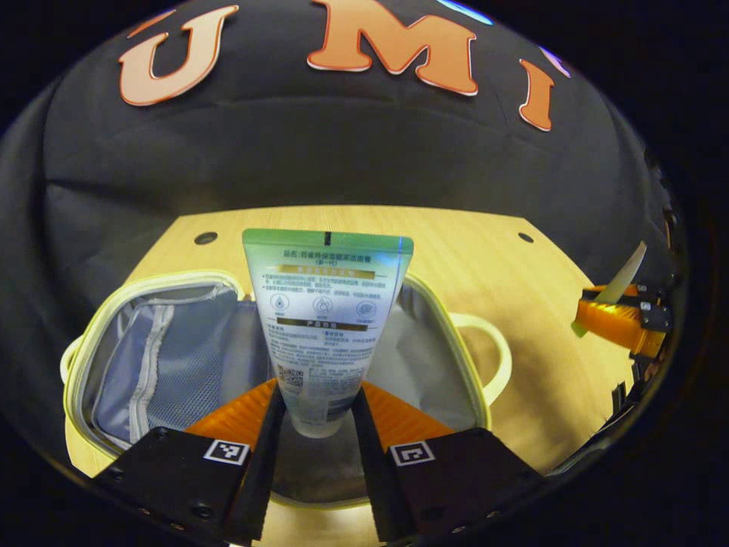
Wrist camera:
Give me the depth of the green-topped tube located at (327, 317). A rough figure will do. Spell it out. three inches
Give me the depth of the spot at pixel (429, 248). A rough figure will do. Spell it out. twenty inches
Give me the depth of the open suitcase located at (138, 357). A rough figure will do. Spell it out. seven inches
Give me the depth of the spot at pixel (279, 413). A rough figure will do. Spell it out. four inches
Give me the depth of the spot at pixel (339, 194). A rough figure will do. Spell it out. twenty-two inches
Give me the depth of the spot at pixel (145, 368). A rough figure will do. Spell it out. seven inches
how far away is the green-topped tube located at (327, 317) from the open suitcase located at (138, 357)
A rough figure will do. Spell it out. twelve inches
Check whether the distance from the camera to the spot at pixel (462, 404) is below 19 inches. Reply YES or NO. YES
